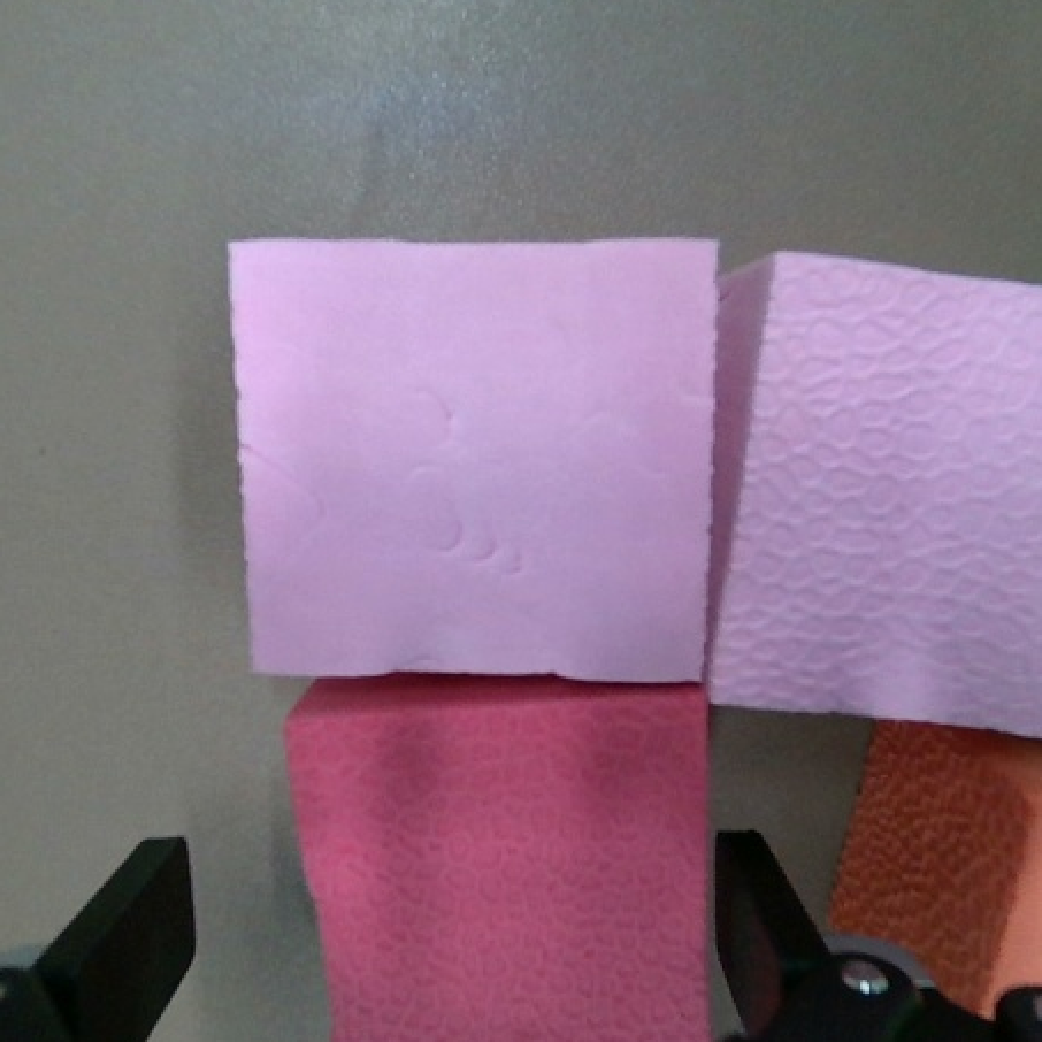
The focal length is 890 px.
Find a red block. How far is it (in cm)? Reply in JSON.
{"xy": [500, 877], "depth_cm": 12.9}
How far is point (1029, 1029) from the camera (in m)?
0.094
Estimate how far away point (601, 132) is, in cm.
16.6
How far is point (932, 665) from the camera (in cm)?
11.8
